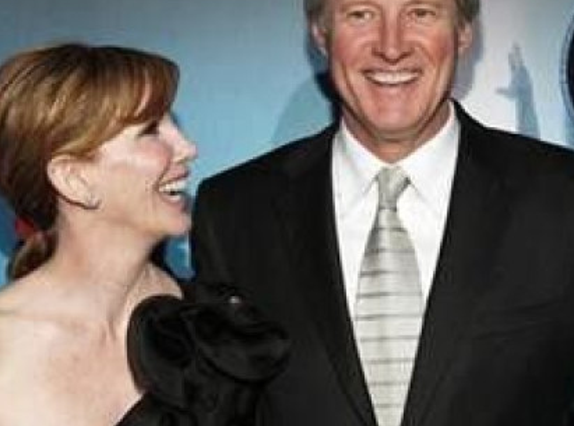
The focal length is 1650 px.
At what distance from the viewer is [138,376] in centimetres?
221

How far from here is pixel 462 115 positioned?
244 centimetres

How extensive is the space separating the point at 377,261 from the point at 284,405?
0.24 meters

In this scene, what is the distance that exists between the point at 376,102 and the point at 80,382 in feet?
1.85

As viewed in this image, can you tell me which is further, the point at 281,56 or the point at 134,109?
the point at 281,56

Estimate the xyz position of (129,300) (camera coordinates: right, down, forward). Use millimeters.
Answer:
(-215, 120, 2264)

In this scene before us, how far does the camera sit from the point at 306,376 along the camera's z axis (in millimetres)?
2262

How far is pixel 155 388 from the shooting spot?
218 cm

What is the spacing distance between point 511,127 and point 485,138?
2.63 feet

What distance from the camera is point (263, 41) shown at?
10.5ft

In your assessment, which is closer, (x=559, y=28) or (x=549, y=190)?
(x=549, y=190)

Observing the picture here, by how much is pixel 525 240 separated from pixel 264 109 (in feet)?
3.35

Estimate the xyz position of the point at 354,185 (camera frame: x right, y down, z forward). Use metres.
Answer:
(0.10, -0.04, 2.40)

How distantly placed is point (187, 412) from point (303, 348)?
193 millimetres

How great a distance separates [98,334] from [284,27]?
1.14 meters

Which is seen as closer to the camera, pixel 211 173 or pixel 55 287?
pixel 55 287

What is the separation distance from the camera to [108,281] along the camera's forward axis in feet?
7.35

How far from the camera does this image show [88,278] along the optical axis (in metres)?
2.24

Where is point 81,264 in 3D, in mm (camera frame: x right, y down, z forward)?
(-277, 70, 2241)

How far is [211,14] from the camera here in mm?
3202

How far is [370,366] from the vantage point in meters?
2.24
